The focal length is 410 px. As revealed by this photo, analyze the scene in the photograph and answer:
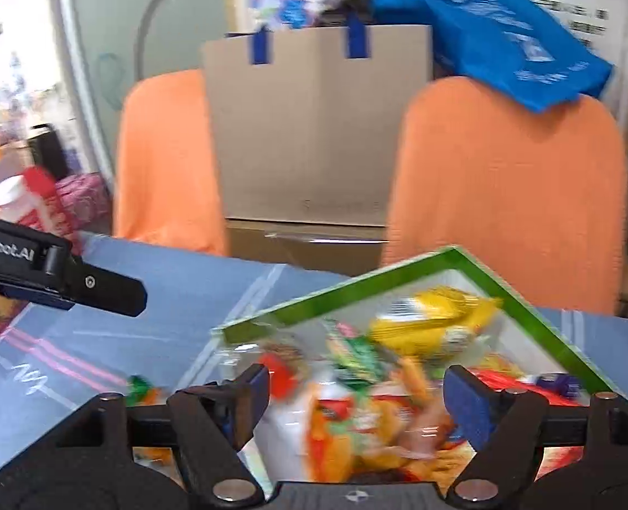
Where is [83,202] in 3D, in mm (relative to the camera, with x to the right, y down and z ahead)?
(-824, -189, 1278)

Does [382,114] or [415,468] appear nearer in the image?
[415,468]

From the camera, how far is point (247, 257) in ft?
2.86

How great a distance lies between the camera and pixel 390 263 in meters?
0.62

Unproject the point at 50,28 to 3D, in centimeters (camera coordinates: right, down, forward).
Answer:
(-96.3, -79.6, 105.7)

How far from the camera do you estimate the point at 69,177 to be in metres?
1.40

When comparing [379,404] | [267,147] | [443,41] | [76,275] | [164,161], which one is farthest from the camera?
[164,161]

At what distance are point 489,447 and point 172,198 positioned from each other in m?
0.94

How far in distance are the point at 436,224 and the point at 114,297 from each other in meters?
0.50

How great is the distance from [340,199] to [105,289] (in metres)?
0.61

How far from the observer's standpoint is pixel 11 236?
0.13 meters

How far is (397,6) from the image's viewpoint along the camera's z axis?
54.8cm

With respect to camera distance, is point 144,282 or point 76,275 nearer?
point 76,275

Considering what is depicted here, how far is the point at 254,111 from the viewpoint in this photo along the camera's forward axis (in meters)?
0.71

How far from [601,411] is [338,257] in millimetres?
731

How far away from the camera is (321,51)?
62.7cm

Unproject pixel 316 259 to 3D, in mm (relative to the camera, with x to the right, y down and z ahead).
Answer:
(5, 9, 814)

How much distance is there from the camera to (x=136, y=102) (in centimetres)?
86.8

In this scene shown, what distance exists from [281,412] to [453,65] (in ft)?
1.78

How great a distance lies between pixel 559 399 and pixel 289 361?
174 millimetres

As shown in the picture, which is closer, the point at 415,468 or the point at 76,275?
the point at 76,275

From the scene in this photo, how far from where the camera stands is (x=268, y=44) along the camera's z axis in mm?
643

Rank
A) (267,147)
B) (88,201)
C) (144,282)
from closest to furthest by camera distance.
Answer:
(144,282) < (267,147) < (88,201)
